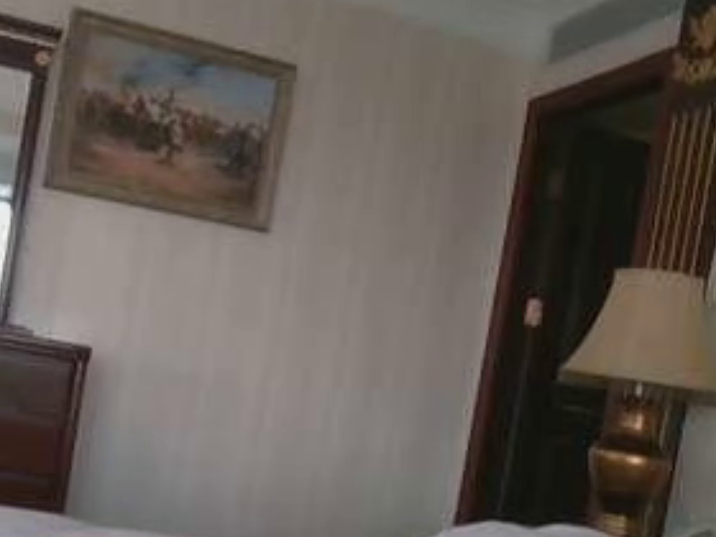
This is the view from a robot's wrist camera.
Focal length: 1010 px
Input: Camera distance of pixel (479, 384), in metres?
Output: 3.949 metres.
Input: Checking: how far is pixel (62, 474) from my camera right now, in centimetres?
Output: 290.4 centimetres.
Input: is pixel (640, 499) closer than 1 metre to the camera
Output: No.
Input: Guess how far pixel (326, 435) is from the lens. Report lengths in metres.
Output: 3.734 metres.
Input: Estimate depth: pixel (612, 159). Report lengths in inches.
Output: 156.1 inches.
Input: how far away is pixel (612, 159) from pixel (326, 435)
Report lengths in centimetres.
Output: 149.9 centimetres.
